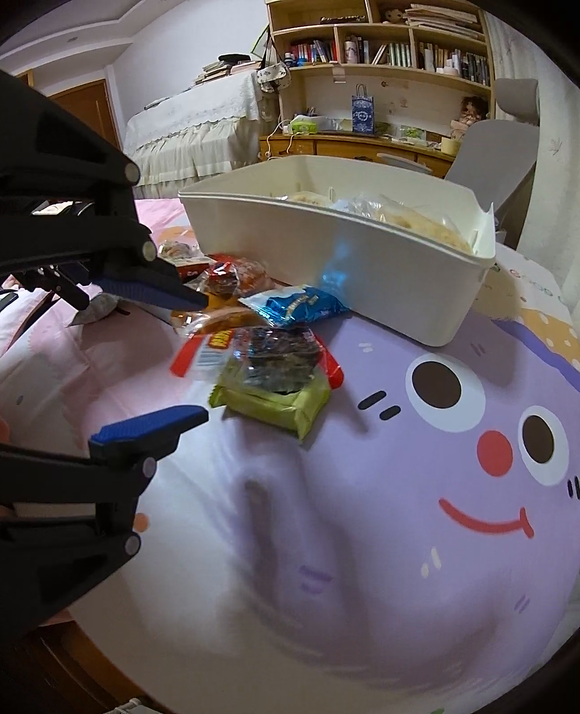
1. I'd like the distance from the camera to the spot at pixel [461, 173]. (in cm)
It's 58.3 centimeters away.
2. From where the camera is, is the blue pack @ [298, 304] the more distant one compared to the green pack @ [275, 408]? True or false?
true
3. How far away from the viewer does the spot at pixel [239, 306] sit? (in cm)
Roughly 19.2 centimeters from the viewpoint.
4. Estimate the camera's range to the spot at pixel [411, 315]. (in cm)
The camera is 17.3 centimeters from the spot at pixel [411, 315].
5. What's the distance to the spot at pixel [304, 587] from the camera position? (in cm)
9.5 centimeters, roughly.
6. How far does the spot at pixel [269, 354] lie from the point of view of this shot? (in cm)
Approximately 14.5 centimeters.
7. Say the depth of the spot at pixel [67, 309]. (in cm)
Close to 28.1 centimeters.
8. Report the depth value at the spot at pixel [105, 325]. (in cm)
Roughly 24.1 centimeters.
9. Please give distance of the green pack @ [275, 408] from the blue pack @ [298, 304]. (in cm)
I'd say 7.3 centimeters.
